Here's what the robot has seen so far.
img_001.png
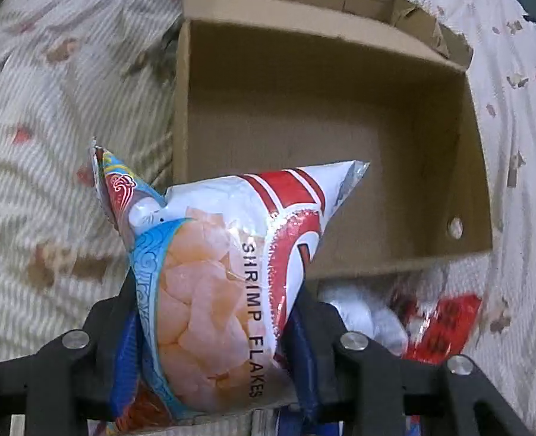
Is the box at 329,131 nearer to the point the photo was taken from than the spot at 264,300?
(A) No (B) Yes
A
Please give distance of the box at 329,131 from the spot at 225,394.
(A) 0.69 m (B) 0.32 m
B
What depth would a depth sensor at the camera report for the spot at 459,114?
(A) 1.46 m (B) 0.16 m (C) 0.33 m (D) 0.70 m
C
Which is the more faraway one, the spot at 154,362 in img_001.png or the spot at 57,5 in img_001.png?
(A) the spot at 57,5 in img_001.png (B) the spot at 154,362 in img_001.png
A
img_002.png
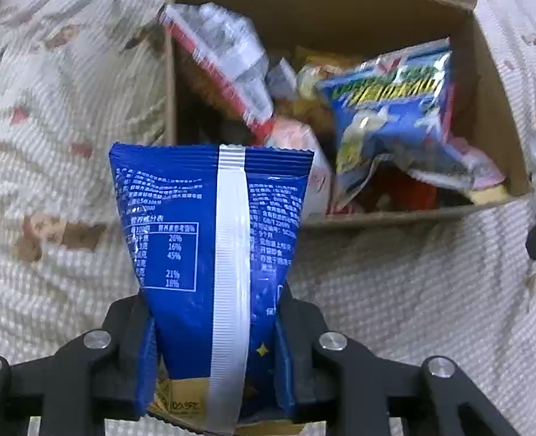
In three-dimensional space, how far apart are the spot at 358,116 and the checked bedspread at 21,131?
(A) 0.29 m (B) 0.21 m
A
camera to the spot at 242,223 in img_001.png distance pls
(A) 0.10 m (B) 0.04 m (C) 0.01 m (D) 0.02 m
A
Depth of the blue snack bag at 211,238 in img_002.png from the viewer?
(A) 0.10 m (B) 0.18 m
A
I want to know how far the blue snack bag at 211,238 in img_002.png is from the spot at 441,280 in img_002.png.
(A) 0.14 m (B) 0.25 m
B
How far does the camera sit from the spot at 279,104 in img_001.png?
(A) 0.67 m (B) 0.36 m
B
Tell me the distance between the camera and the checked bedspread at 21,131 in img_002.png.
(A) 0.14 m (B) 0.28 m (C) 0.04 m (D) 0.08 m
B
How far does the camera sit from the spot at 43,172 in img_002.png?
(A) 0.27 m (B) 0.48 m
A
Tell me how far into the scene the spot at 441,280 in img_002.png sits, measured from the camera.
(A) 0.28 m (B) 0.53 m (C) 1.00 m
A
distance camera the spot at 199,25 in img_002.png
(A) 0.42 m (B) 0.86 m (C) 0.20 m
C
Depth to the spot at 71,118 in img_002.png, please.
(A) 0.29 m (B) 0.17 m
A
